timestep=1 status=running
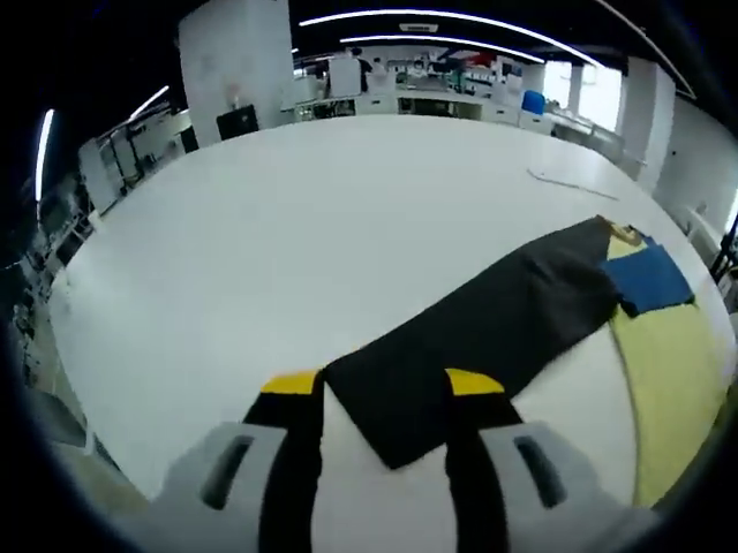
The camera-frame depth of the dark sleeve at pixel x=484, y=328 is 0.177 m.
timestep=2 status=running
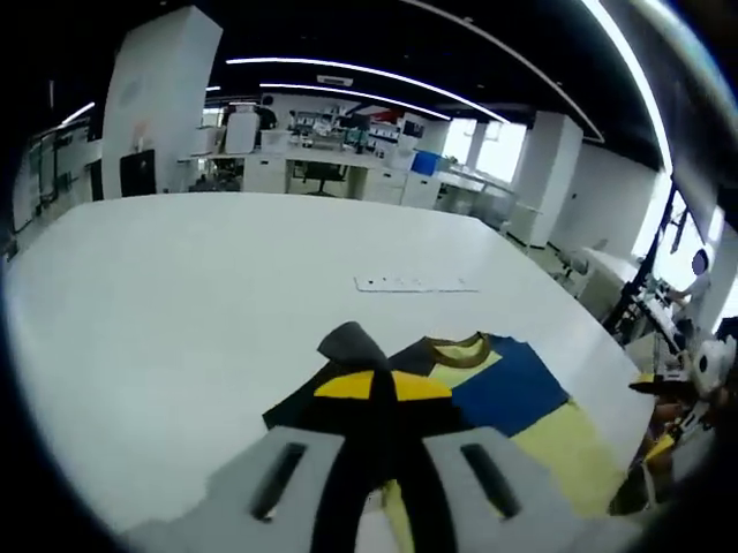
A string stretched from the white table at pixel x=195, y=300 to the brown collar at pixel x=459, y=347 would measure 0.455 m.
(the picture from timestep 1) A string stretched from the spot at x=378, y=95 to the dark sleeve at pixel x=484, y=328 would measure 2.290 m.
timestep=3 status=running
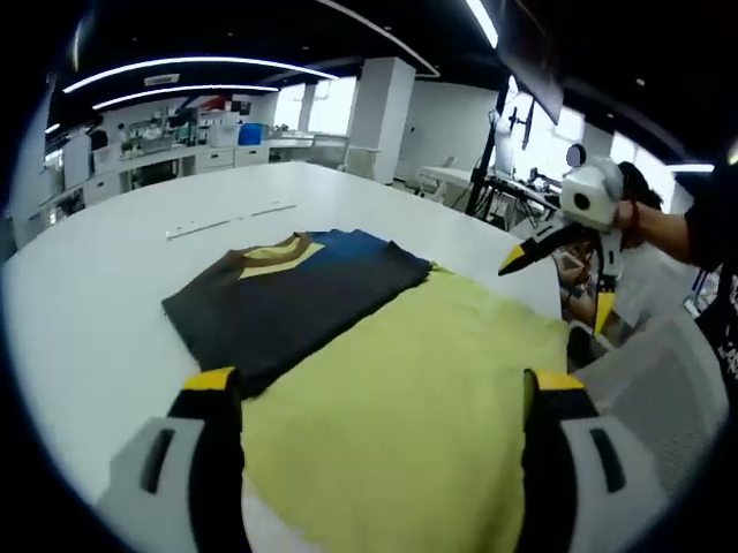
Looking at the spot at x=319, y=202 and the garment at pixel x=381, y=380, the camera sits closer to the garment at pixel x=381, y=380.
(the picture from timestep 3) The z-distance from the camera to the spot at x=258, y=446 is 0.117 m.
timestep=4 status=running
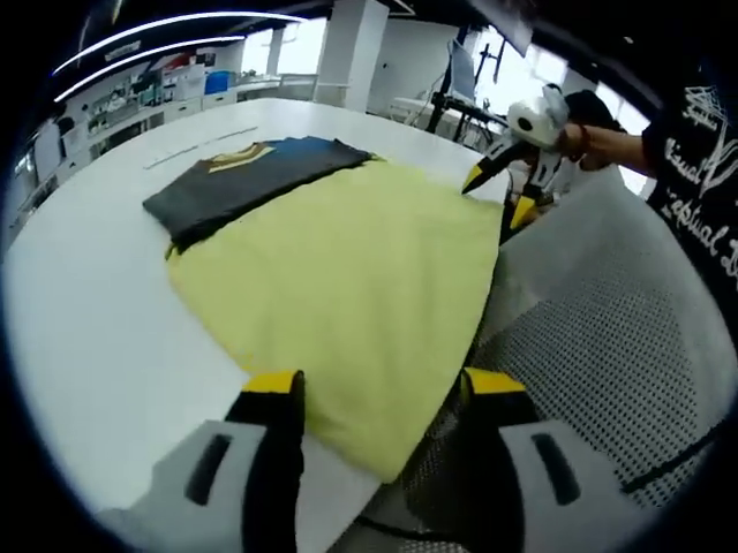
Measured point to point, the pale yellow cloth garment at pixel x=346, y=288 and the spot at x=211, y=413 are 0.132 m apart.
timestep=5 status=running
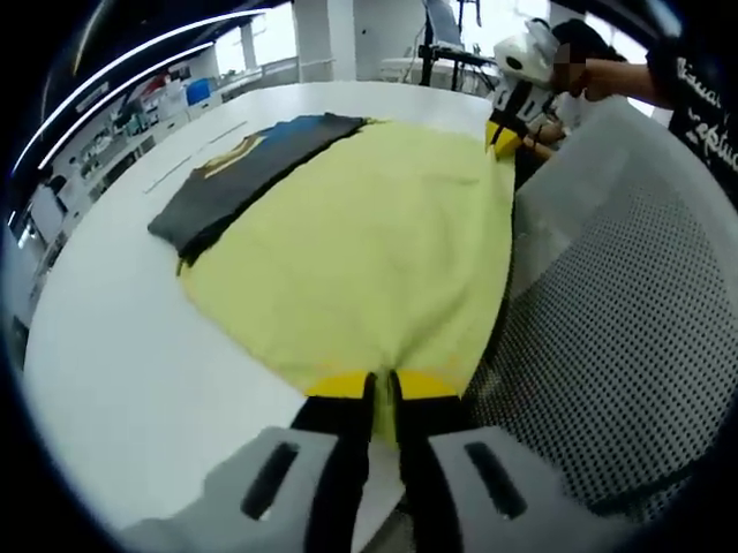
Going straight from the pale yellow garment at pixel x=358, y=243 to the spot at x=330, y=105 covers 0.455 m.
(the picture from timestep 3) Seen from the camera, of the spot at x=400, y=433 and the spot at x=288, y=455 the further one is the spot at x=400, y=433.
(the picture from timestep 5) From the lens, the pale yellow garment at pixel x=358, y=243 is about 0.186 m away.
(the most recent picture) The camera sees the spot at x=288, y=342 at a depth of 0.139 m.
